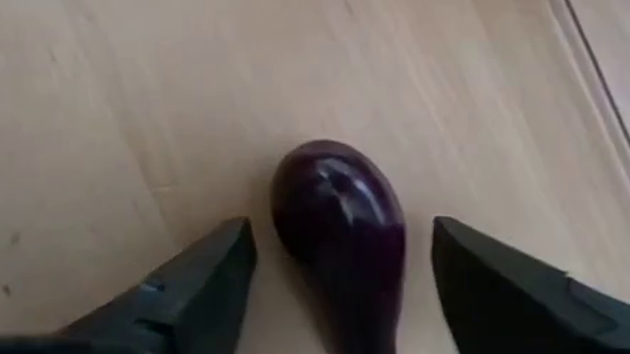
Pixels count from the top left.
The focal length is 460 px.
what is distance of the point at (63, 113) to the camera
[A] 9.7 centimetres
[B] 13.6 centimetres
=> [A]
Give me the range from the camera to the point at (194, 313).
[A] 6.6 centimetres
[B] 3.1 centimetres
=> [A]
Depth reading at the small purple eggplant at pixel (342, 239)?
[A] 5.4 centimetres
[B] 9.2 centimetres
=> [B]
